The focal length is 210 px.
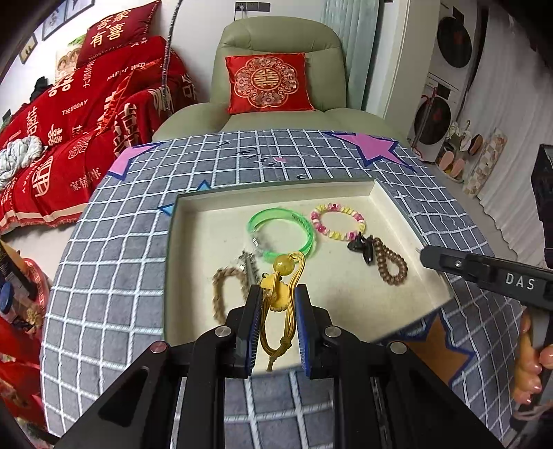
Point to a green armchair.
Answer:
[280,38]

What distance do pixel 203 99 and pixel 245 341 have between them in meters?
1.744

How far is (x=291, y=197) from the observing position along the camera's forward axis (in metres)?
0.291

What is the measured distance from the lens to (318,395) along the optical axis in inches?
5.74

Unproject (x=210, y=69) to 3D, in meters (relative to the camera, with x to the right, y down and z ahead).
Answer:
(-0.503, -1.224, 1.147)

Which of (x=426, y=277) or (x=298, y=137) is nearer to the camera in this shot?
(x=426, y=277)

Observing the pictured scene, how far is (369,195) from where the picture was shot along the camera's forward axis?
32.1 cm

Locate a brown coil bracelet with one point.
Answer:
(389, 264)

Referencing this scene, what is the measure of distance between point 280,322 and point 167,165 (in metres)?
0.347

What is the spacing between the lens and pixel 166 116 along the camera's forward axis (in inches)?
31.41

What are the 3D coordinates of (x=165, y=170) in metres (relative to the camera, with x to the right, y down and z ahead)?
(-0.210, -0.122, 0.340)

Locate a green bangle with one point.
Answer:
[282, 231]

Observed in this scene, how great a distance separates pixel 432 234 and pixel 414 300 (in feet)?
0.444

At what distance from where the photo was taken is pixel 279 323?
18.7 cm

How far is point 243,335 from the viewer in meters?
0.071

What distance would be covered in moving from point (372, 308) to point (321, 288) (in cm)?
5.9

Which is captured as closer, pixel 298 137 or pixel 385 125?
pixel 298 137

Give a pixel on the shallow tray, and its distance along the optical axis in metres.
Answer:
(173,242), 0.209 metres

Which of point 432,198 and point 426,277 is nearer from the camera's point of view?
point 426,277

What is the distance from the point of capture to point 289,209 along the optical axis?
26.7cm

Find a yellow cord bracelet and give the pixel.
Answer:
(281, 301)

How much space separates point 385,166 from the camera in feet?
1.317

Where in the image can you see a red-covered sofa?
(86,114)
